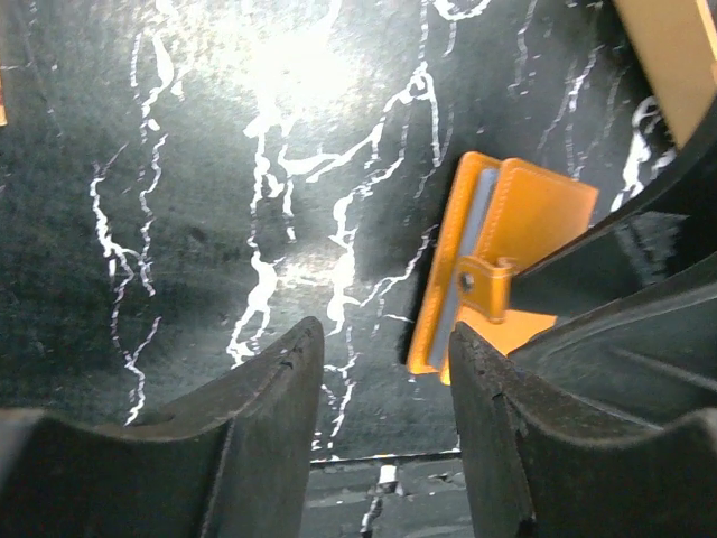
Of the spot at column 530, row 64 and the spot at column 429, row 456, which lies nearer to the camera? spot at column 530, row 64
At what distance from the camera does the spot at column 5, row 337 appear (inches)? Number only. 6.2
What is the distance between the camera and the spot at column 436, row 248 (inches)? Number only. 8.7
